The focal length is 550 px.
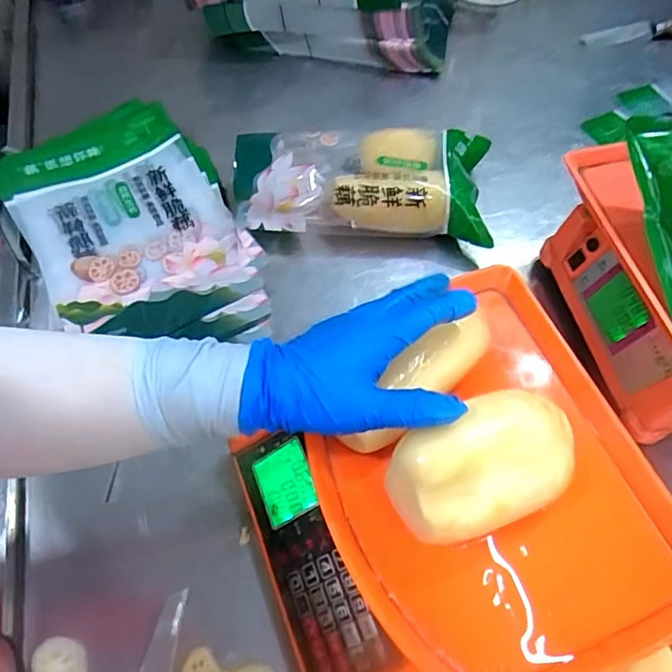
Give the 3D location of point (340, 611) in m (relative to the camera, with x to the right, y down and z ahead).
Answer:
(0.003, 0.202, 0.401)

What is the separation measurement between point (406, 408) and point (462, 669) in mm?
166

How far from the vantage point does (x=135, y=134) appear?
0.683 m

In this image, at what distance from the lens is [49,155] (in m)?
0.642

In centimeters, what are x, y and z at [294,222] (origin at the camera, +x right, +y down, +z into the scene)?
(-4.7, -12.8, 61.5)

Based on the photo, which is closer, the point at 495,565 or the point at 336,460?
the point at 495,565

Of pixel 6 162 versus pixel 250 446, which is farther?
pixel 6 162

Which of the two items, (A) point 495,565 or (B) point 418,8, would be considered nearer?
(A) point 495,565

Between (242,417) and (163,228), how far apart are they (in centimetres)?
36.5

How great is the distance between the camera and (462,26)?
2.929 feet

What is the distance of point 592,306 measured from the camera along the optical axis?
0.553m

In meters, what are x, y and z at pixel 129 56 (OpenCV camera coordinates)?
(-0.370, -0.499, 0.979)

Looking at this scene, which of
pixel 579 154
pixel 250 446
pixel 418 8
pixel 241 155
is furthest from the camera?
pixel 418 8

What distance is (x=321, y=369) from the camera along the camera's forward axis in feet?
1.097

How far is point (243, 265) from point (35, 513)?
0.991ft

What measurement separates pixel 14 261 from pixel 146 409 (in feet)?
1.255

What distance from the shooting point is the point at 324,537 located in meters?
0.419

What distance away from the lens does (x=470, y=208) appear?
0.600m

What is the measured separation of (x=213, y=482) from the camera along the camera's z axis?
0.507 m

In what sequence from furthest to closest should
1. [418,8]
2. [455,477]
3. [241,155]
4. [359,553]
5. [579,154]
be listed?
1. [418,8]
2. [241,155]
3. [579,154]
4. [359,553]
5. [455,477]

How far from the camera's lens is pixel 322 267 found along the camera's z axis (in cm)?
62.5

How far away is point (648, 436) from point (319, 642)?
0.345 m

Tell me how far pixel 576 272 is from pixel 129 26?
810mm
